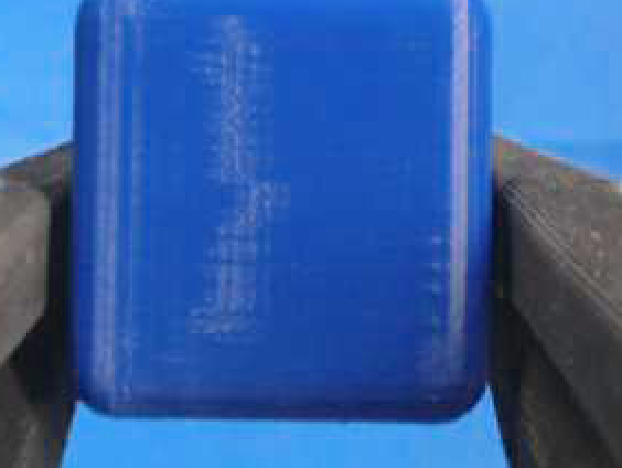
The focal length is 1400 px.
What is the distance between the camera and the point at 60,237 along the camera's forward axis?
135 mm

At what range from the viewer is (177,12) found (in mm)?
128

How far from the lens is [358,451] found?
0.340m

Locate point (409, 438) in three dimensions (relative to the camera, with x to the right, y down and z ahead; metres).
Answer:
(0.023, 0.048, 0.340)

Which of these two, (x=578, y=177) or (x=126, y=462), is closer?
(x=578, y=177)

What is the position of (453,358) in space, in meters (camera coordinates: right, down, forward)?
(0.013, 0.011, 0.129)

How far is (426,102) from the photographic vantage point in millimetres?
128

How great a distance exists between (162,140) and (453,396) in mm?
35

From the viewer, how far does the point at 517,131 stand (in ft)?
1.123

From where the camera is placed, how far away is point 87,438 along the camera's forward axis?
1.121ft

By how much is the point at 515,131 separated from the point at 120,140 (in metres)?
0.225

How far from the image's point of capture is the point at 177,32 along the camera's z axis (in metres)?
0.128

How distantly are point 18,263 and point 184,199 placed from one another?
16 mm

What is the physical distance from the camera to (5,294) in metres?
0.118

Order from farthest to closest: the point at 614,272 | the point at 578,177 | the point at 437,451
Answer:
1. the point at 437,451
2. the point at 578,177
3. the point at 614,272

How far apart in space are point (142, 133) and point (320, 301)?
2.2 centimetres
